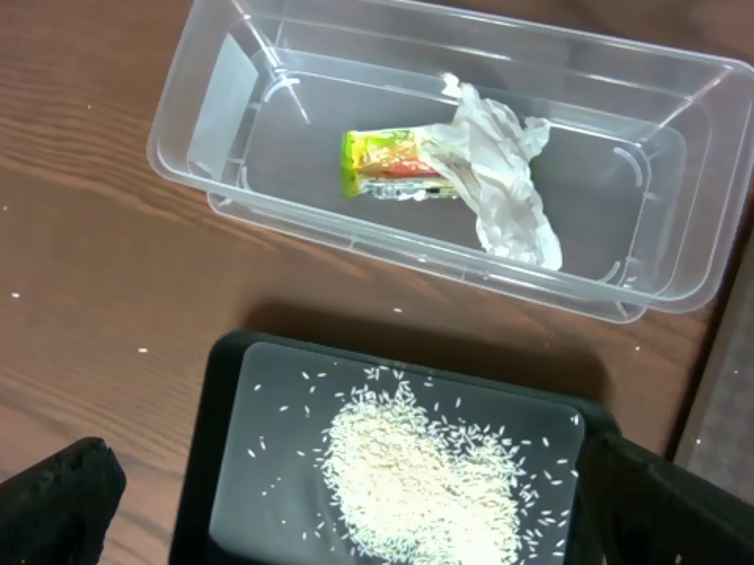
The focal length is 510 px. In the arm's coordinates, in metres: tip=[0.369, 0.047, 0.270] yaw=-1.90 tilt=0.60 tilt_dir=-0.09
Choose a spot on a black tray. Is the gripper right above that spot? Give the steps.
Black tray: pixel (230, 455)
Going straight down, the gripper lands at: (401, 377)
Offset right in the picture ≈ -0.129 m
Offset up in the picture ≈ -0.061 m
Picture right, in the arm's axes = (cos(yaw), sin(yaw)) = (cos(-1.90), sin(-1.90)) = (-0.323, -0.946)
Picture up, in the arm's axes = (-sin(yaw), cos(yaw)) = (0.946, -0.323)
Move = offset right · picture right + offset up · picture up = -0.129 · (-0.323, -0.946) + (-0.061) · (0.946, -0.323) = (-0.016, 0.142) m
Goal = tip + move = (0.369, 0.047) + (-0.016, 0.142) = (0.353, 0.189) m
Distance to move = √((-0.016)² + 0.142²) = 0.143 m
Lined up (within 0.02 m)? 0.143 ≥ 0.02, so no
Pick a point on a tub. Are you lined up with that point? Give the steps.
Tub: pixel (230, 94)
Going straight down, the gripper lands at: (401, 377)
Offset right in the picture ≈ -0.120 m
Offset up in the picture ≈ 0.202 m
Picture right, in the arm's axes = (cos(yaw), sin(yaw)) = (cos(-1.90), sin(-1.90)) = (-0.323, -0.946)
Picture up, in the arm's axes = (-sin(yaw), cos(yaw)) = (0.946, -0.323)
Move = offset right · picture right + offset up · picture up = -0.120 · (-0.323, -0.946) + 0.202 · (0.946, -0.323) = (0.230, 0.048) m
Goal = tip + move = (0.369, 0.047) + (0.230, 0.048) = (0.599, 0.095) m
Distance to move = √(0.230² + 0.048²) = 0.235 m
Lined up (within 0.02 m)? 0.235 ≥ 0.02, so no
